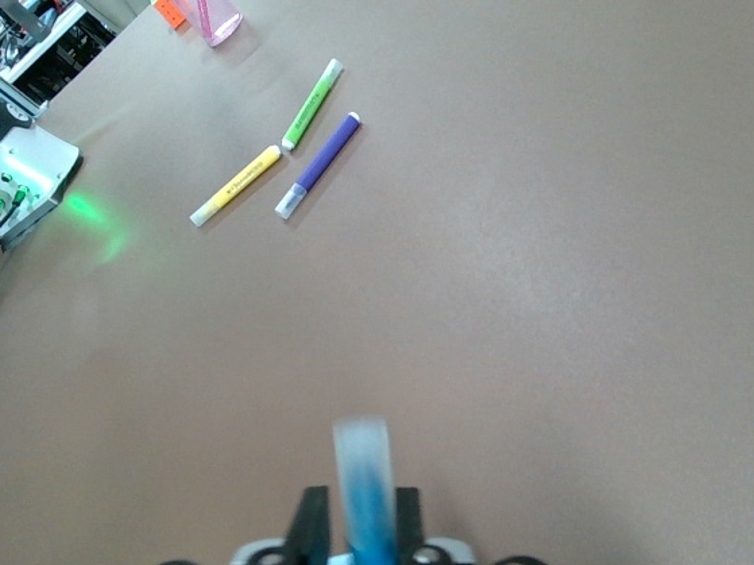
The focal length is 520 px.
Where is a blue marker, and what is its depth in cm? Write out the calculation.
Location: (351, 124)
Edge pixels: (280, 214), (358, 114)
Size in the image = √((358 − 280)² + (214 − 114)²) = 127 px
Physical size ≈ 13.2 cm
Distance = focal length × physical size / size in the image = 520 × 13.2 / 127 = 54.0 cm
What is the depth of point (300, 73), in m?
0.689
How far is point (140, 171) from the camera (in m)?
0.806
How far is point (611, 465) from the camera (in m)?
0.262
